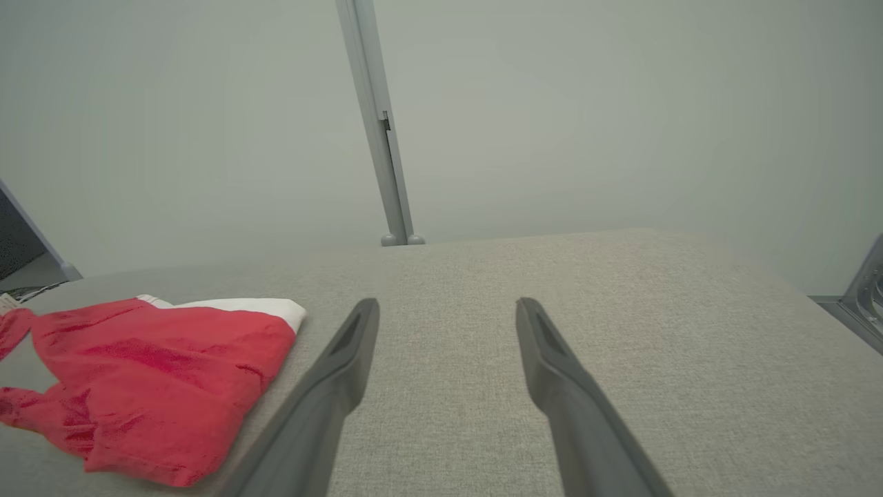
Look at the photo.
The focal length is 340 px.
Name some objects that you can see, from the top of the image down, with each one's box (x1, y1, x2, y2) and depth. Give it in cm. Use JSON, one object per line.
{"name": "grey metal post", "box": [336, 0, 425, 246], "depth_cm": 57.1}
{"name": "red cloth", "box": [0, 299, 295, 486], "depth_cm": 21.0}

